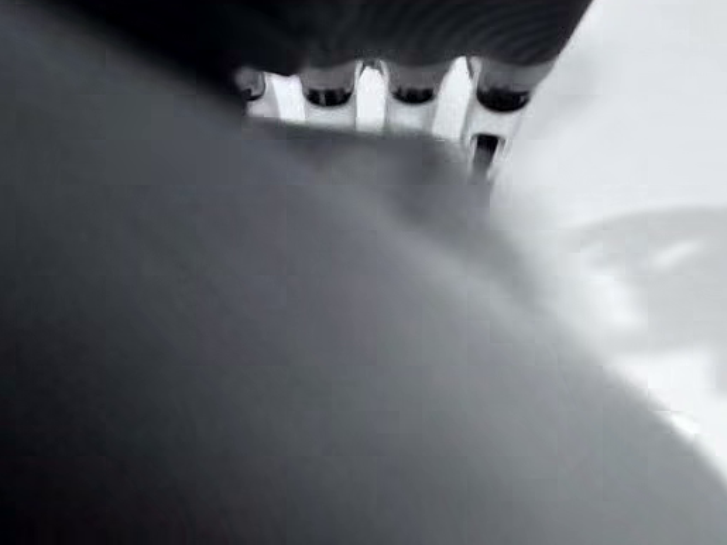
Prompt: Estimate depth: the spot at column 719, row 141. (in cm) Answer in JSON.
Response: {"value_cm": 17.6}

Prompt: Quick sanity check: the spot at column 113, row 439 more than 1.7 cm out from the camera? Answer in JSON.
Response: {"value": true}

Prompt: Which one's further back, the spot at column 620, row 64 or the spot at column 491, row 278? Answer in JSON.
Response: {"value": "spot at column 620, row 64"}

Prompt: What's the camera depth reading for the spot at column 692, row 267 (cm)? Answer in JSON.
Response: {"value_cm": 17.2}

Prompt: Need depth of the spot at column 28, row 105 from the camera. (in cm) Answer in JSON.
Response: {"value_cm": 4.8}

Prompt: What is the distance between the camera and the spot at column 178, row 67 (cm)? Answer in JSON.
Response: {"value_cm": 6.5}

